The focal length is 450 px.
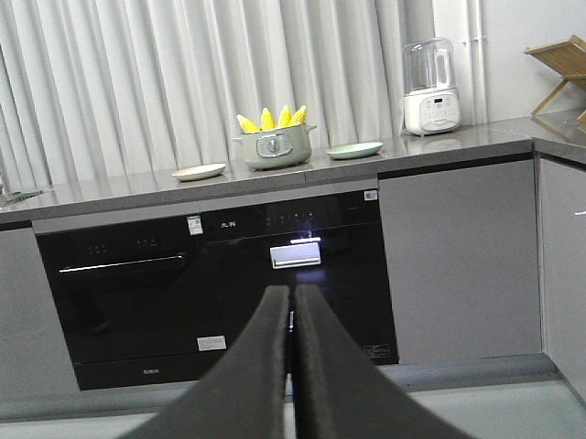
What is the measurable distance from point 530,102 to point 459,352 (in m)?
1.106

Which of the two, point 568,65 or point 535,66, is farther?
point 535,66

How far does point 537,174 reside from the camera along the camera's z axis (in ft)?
4.560

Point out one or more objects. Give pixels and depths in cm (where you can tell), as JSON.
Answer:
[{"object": "pale green pot", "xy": [271, 149], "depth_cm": 151.9}, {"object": "white plate", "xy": [198, 170], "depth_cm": 167.9}, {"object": "green plate", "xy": [354, 149]}, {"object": "white blender", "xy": [431, 89], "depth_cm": 180.8}, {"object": "wooden rack", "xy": [560, 63], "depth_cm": 174.2}]

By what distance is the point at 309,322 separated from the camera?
97mm

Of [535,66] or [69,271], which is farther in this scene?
[535,66]

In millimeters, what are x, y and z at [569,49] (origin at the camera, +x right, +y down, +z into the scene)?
(958, -543, 1599)

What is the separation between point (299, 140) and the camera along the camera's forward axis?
1.553 metres

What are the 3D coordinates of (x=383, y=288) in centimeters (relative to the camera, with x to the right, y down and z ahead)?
(29.9, 27.9, 153.3)

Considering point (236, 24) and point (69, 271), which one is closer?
point (69, 271)

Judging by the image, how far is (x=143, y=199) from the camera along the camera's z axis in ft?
5.009

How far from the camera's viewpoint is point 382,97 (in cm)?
197.8

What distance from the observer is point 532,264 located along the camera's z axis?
147.6 centimetres

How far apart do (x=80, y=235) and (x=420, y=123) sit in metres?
1.322

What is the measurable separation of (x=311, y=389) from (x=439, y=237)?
1.470 m

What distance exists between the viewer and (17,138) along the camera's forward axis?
217.5 cm

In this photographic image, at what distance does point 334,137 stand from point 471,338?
1005mm

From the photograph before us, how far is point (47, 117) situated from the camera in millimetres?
2163
